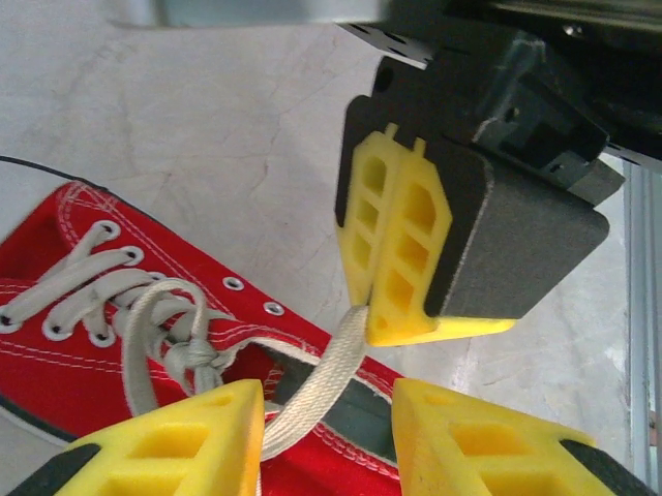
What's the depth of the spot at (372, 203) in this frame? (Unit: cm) ~11 cm.
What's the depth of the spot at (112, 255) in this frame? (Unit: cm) ~15 cm.
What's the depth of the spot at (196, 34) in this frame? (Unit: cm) ~28 cm.
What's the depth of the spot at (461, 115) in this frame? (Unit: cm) ~8 cm.
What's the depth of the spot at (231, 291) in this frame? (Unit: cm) ~16 cm.
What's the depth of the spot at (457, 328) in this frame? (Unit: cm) ~10 cm.
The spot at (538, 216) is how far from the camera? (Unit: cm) ~8 cm.
